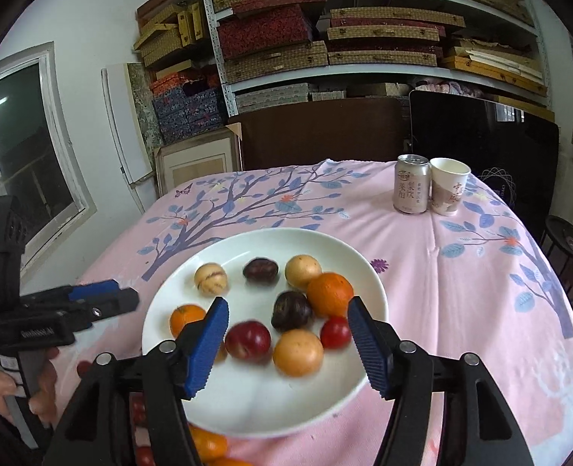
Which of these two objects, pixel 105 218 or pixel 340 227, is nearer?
pixel 340 227

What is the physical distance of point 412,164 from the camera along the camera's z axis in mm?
318

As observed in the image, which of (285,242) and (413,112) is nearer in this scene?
(285,242)

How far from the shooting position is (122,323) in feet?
0.850

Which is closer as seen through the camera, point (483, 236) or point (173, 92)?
point (483, 236)

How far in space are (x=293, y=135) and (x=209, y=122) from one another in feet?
1.846

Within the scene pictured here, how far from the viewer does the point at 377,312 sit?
7.60 inches

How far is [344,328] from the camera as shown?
186 millimetres

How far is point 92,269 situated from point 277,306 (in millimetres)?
452

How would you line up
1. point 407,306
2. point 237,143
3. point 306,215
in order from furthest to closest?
point 237,143
point 306,215
point 407,306

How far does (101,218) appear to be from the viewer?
1.050 meters

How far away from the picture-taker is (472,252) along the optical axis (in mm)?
245

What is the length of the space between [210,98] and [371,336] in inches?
58.22

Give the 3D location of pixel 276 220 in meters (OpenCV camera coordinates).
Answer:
(-0.018, -0.021, 0.414)

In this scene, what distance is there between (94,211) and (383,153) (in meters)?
1.599

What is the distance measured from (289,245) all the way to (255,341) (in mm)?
150

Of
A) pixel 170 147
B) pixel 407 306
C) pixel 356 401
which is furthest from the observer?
pixel 170 147

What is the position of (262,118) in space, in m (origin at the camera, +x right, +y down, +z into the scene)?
(-0.127, -0.600, 1.120)

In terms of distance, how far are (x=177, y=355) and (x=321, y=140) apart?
1159mm

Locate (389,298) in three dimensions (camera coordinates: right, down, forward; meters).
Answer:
(0.113, 0.071, 0.234)

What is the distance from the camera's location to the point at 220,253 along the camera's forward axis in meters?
0.311

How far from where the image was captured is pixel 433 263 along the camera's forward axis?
258 mm

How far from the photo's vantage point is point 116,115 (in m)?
1.018
